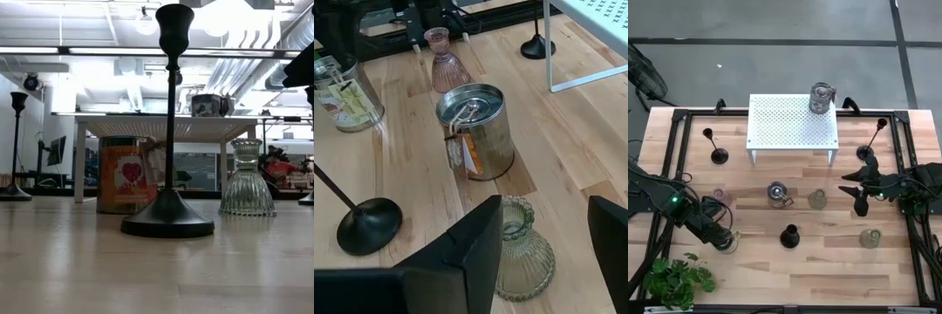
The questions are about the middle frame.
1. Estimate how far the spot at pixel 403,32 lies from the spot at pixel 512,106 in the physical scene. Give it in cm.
about 37.1 cm
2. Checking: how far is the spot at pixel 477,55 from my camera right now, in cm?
about 57.9 cm
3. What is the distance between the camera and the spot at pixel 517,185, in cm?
about 33.7 cm
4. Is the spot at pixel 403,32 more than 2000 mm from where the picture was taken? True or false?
false
